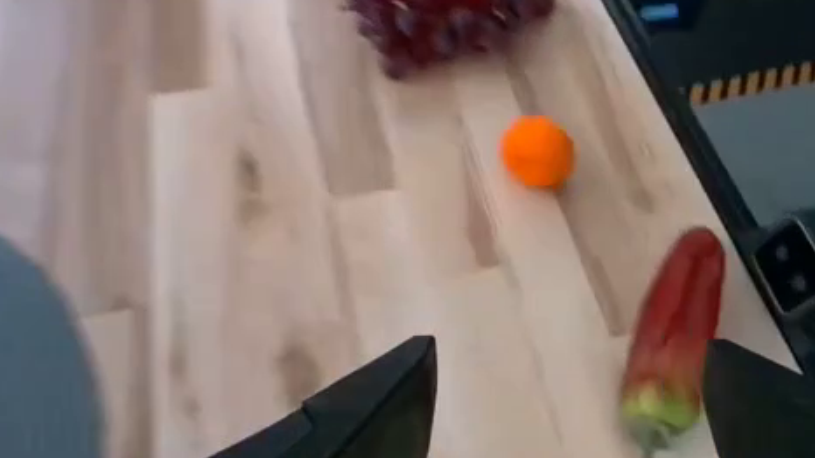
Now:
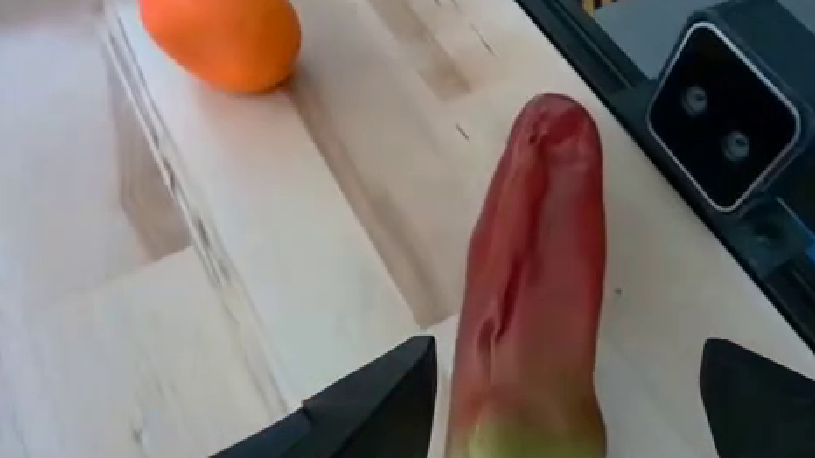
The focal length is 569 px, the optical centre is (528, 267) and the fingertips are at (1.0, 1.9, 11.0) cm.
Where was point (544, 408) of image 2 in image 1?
[677, 386]
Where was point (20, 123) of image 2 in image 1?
[420, 179]
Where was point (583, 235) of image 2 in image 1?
[708, 308]
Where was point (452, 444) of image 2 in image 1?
[625, 396]
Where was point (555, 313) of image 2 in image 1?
[689, 344]
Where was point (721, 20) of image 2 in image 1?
[803, 217]
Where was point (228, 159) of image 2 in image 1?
[521, 222]
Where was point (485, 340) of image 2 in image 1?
[653, 349]
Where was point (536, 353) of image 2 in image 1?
[677, 360]
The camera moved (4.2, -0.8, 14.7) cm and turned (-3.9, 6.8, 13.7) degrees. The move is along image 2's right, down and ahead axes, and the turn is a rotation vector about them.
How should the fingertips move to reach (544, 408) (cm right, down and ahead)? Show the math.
In image 1: (677, 386)
Lens distortion: small
Without the rotation = (677, 386) rotated by (3.9, -6.8, -13.7) degrees = (625, 315)
Shift in y = 315 − 408 = -93 px
Pixels from centre = 315 − 267 = 48 px
Depth = (focal length × move down − pixels from centre × move ahead) / shift = (569 × (-0.8) − 48 × 14.7) / (-93) = (-455.2 − 705.6) / (-93) = -1160.8 / (-93) = 12.5 cm
Right of the camera = (x − centre x) × depth / focal length = (544 − 528) × 12.5 / 569 = 0.4 cm
Down from the camera = (y − centre y) × depth / focal length = (408 − 267) × 12.5 / 569 = 3.1 cm
From the fingertips = (right, down, depth) − fingertips = (0.4, 3.1, 12.5) − (1.0, 1.9, 11.0) = (-0.6, 1.2, 1.5) cm
Would the fingertips close on that exact spot? maybe
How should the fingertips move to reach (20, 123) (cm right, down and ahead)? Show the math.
In image 1: (420, 179)
Lens distortion: small
Without the rotation = (420, 179) rotated by (3.9, -6.8, -13.7) degrees = (323, 173)
Shift in x = 323 − 20 = 303 px
Pixels from centre = 323 − 528 = -205 px
Depth = (focal length × move right − pixels from centre × move ahead) / shift = (569 × 4.2 − (-205) × 14.7) / 303 = (2389.8 − (-3013.5)) / 303 = 5403.3 / 303 = 17.8 cm
Right of the camera ≈ -16.2 cm
Down from the camera ≈ -4.6 cm
From the fingertips = (right, down, depth) − fingertips = (-16.2, -4.6, 17.8) − (1.0, 1.9, 11.0) = (-17.2, -6.5, 6.8) cm
Would the fingertips close on that exact spot? no
